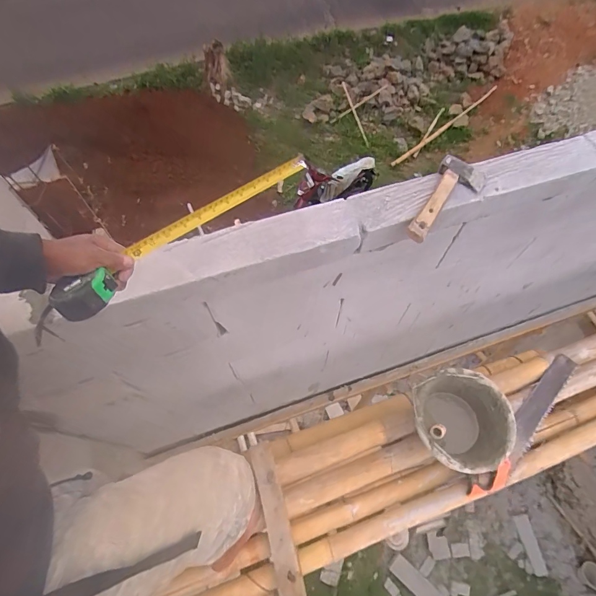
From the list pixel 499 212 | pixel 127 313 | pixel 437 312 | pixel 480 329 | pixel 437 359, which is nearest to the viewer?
pixel 127 313

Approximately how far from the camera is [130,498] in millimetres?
492

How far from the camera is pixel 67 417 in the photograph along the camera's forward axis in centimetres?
102.8

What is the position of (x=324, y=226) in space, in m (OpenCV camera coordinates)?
(0.052, -0.141, 0.744)

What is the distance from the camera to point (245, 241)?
2.419ft

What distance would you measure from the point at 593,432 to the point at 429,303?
58.3 centimetres

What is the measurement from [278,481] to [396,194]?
80.2 centimetres

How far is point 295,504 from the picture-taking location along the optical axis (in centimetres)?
100.5

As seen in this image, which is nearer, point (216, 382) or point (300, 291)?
point (300, 291)

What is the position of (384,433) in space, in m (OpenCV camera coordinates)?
(0.252, 0.395, 1.100)

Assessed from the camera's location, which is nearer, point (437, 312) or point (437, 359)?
point (437, 312)

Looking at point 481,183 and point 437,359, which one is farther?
point 437,359

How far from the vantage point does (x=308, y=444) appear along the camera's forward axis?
1.142 metres

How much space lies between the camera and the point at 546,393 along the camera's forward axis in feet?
3.712

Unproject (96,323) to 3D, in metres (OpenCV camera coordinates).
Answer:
(-0.368, 0.047, 0.689)

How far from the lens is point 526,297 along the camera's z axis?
5.184 ft

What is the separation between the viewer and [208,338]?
0.924m

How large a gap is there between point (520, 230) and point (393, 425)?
647 mm

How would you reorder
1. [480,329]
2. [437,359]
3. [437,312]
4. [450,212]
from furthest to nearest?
[437,359] → [480,329] → [437,312] → [450,212]

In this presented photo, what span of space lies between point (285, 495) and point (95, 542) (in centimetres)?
67.1

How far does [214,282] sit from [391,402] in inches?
30.04

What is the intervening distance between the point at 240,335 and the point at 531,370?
91.3 cm

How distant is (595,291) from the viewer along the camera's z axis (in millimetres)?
1956
